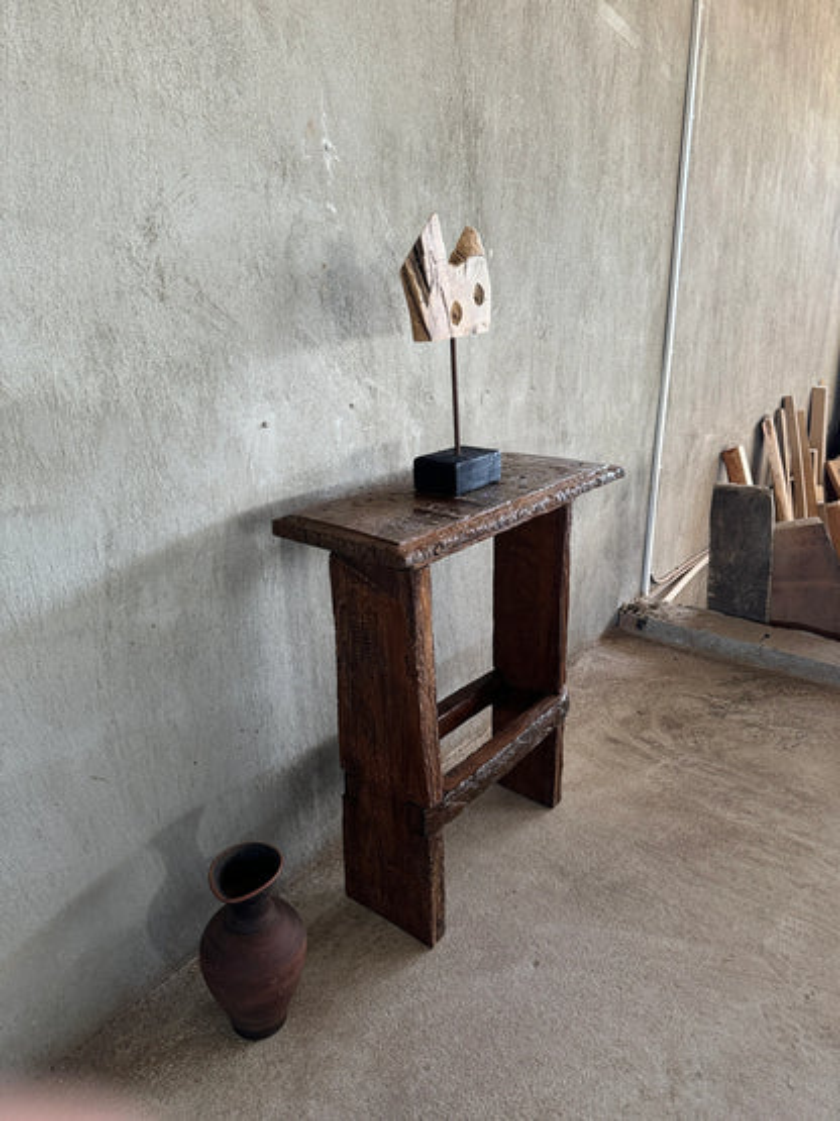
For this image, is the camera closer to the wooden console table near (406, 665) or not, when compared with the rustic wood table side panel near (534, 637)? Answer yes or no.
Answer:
Yes.
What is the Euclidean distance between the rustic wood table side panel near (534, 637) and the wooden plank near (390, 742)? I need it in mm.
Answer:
559
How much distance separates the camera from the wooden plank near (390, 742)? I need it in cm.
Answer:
187.1
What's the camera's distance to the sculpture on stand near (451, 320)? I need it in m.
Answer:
1.803
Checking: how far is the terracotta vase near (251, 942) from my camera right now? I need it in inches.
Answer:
66.1
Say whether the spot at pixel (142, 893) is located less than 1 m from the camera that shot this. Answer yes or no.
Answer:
No.
